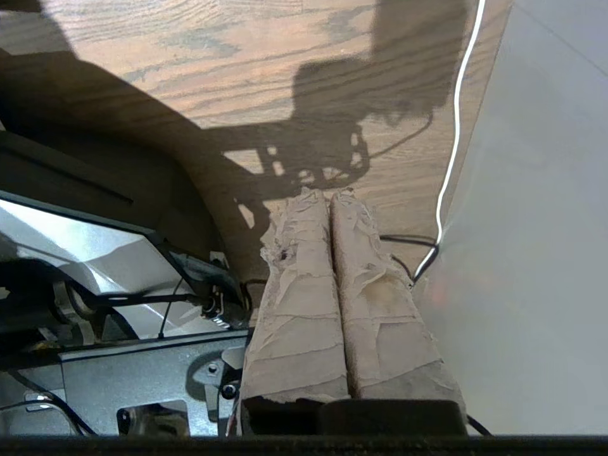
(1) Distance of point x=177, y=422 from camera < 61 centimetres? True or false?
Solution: True
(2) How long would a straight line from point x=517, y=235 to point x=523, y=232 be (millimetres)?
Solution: The distance is about 16 millimetres.
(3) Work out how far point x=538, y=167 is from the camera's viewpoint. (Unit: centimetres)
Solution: Roughly 53.7 centimetres from the viewpoint.
